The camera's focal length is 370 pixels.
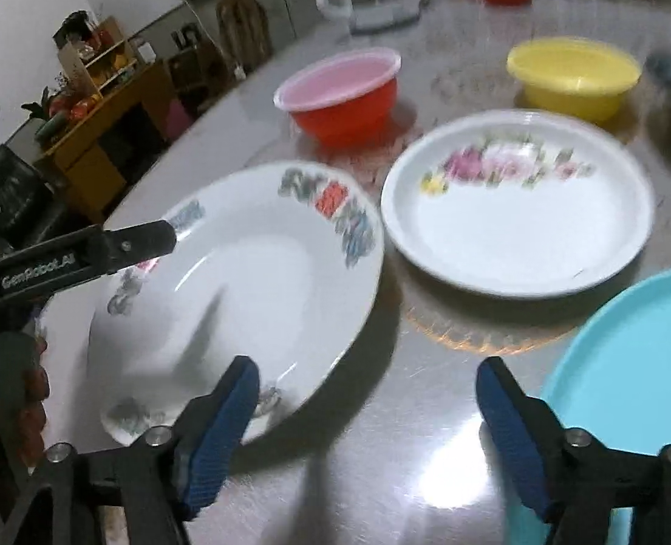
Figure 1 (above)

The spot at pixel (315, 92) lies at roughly 0.34 meters from the camera.
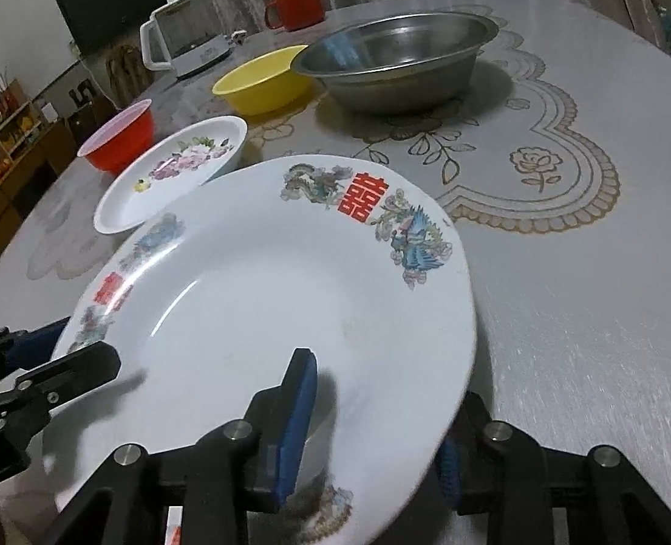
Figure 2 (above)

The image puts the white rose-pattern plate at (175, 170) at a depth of 0.32 meters.
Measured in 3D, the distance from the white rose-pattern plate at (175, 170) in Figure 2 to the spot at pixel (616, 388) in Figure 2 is 0.36 meters.
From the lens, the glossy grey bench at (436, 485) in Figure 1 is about 0.13 meters away.
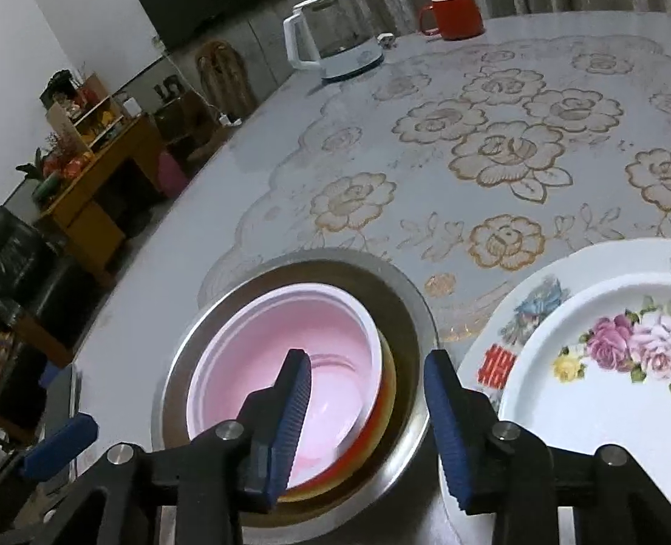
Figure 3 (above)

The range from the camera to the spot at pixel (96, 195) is 2.37 meters.
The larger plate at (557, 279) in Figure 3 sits 0.17 meters from the camera.
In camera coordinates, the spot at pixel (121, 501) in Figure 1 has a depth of 0.07 meters.
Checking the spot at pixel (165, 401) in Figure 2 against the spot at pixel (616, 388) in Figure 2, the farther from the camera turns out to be the spot at pixel (165, 401) in Figure 2.
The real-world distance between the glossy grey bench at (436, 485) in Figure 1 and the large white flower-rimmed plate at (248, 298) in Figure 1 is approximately 0.15 meters.
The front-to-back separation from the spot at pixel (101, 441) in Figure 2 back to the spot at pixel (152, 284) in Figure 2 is 0.06 meters.
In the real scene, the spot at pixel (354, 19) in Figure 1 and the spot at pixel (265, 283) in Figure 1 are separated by 0.53 meters, point to point.
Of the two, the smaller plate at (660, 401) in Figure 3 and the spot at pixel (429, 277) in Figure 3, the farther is the spot at pixel (429, 277) in Figure 3.
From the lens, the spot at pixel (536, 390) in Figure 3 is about 0.15 meters away.
